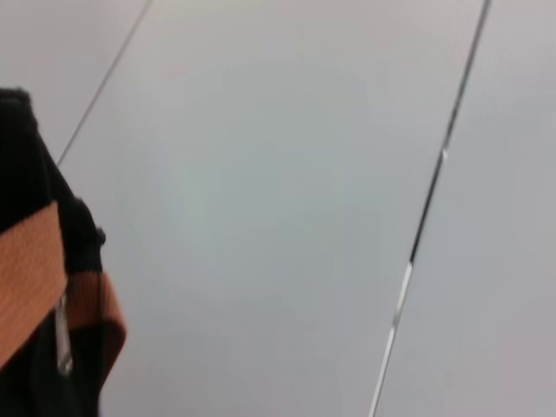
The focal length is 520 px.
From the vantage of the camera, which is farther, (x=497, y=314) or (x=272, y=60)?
(x=272, y=60)

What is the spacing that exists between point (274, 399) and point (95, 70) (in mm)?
397

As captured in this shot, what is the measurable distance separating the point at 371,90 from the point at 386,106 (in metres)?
0.02

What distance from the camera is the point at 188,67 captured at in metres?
0.58

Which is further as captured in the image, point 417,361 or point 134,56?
point 134,56

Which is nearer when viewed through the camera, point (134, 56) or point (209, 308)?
point (209, 308)

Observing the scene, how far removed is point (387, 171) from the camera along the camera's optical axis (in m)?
0.51

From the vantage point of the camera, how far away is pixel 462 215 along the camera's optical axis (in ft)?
1.58

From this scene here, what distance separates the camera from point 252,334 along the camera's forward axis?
1.500 ft

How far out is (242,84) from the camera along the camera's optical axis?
562mm

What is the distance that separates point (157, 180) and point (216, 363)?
0.19 metres

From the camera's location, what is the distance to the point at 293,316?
0.46 metres

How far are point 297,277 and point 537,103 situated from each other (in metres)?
0.29

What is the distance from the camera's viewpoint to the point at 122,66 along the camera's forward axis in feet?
1.92

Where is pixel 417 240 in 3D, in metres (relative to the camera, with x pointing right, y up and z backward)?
(0.121, -0.028, -0.479)

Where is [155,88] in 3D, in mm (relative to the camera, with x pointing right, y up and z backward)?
(-139, 131, -570)

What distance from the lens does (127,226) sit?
0.51m

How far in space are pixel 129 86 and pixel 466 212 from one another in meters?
0.37

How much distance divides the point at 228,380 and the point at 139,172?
0.23 metres

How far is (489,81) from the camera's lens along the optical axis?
53.0cm

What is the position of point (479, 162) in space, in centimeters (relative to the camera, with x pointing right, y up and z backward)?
(18.5, 4.4, -50.0)
